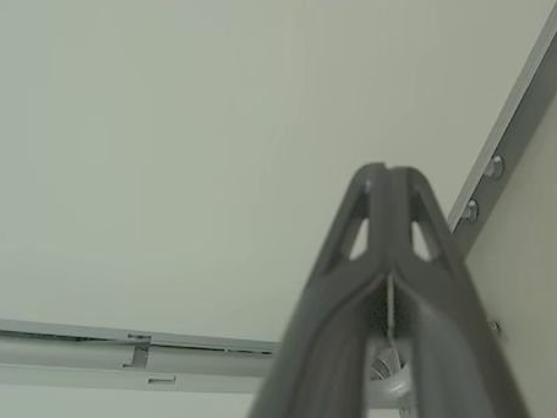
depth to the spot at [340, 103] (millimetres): 759
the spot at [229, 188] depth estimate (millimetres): 840
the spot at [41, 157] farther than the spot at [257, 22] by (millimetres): 106
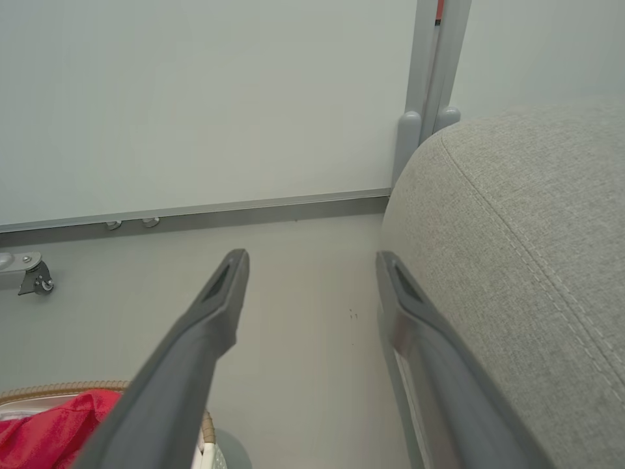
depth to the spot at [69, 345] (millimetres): 523
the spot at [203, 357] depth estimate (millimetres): 74
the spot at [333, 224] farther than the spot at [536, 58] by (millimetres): 188
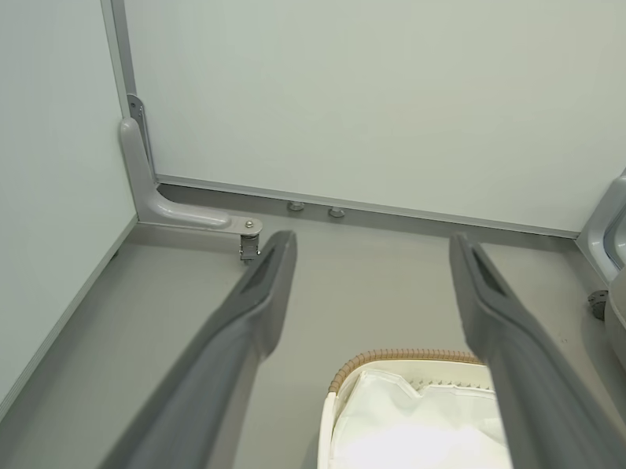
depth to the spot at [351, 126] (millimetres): 693
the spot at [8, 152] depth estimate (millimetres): 392
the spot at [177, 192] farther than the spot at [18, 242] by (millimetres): 412
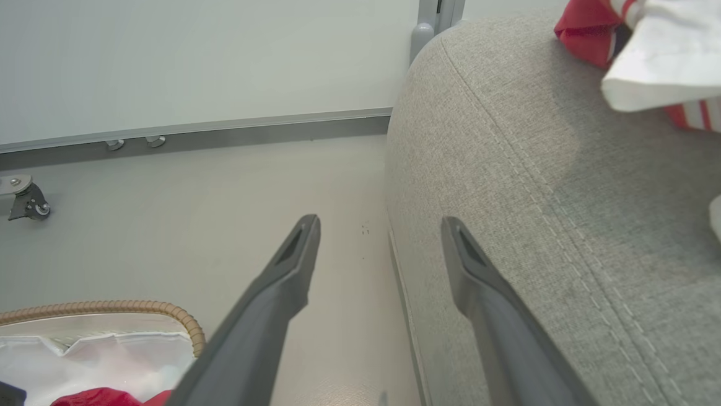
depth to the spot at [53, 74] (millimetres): 498
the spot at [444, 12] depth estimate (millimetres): 496
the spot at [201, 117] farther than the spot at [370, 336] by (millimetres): 182
